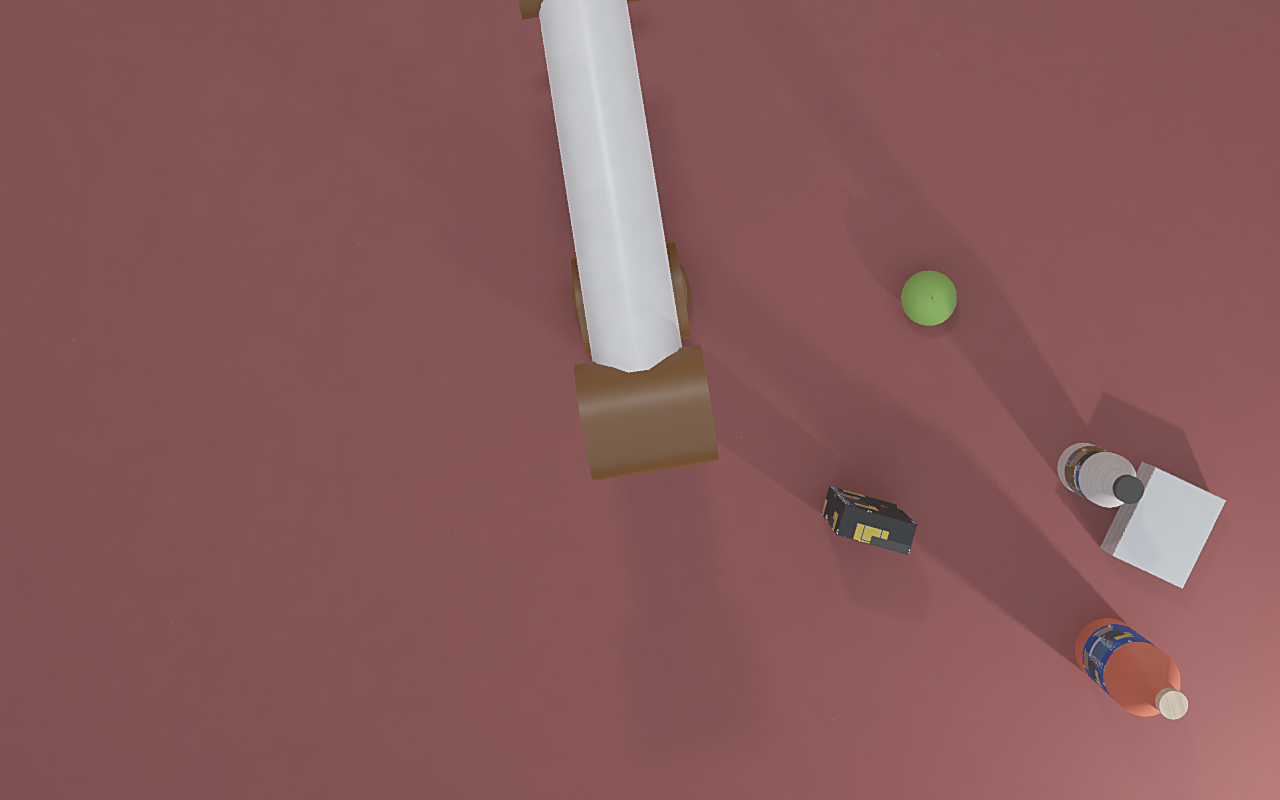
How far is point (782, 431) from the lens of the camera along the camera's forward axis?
7.827ft

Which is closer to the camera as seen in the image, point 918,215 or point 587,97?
point 587,97

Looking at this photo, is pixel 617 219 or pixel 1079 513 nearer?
pixel 617 219

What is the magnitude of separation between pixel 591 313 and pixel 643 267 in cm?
6.2

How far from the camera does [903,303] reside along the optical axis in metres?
2.339

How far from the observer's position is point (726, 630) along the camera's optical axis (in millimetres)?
2402

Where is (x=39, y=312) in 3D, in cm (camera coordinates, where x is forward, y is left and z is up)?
(237.5, 70.6, 10.3)

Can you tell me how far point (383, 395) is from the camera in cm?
238.2

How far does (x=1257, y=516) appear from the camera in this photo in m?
2.393

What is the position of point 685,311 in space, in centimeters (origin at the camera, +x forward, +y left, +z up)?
(213.7, -4.8, 9.4)

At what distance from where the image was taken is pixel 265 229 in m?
2.369

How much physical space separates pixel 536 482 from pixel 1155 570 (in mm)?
727

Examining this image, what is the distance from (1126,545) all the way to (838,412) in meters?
0.365

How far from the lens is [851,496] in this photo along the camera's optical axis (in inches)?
91.61

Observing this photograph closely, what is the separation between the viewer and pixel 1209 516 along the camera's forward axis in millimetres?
2329

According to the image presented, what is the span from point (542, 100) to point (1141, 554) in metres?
0.871
